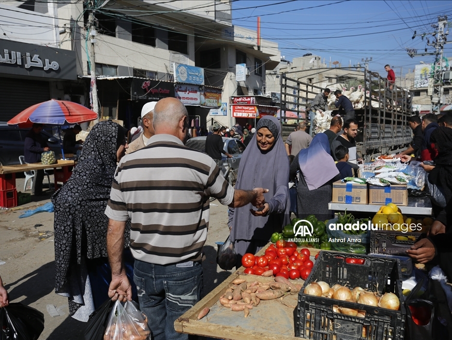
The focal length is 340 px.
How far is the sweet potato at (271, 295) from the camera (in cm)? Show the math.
Edges: (256, 296), (284, 292)
True span: about 20.7 cm
Span in the image = sqrt((284 - 256)^2 + (296 - 292)^2) = 28 px
Depth = focal length * true span / span in the image = 340 * 20.7 / 28 = 251.4 cm
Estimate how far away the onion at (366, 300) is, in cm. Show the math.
Edges: (358, 297), (378, 301)
True span: about 12.2 cm
Span in the image = sqrt((378 - 358)^2 + (301 - 297)^2) = 20 px
Depth = focal length * true span / span in the image = 340 * 12.2 / 20 = 207.4 cm
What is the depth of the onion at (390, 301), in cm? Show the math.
Edges: (378, 302), (399, 302)
True span: about 12.8 cm
Span in the image = 399 - 378 = 21 px
Depth = focal length * true span / span in the image = 340 * 12.8 / 21 = 207.2 cm
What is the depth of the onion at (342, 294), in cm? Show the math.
Edges: (332, 295), (351, 294)
True span: about 12.3 cm
Span in the image = sqrt((351 - 332)^2 + (295 - 294)^2) = 19 px
Depth = focal length * true span / span in the image = 340 * 12.3 / 19 = 220.1 cm
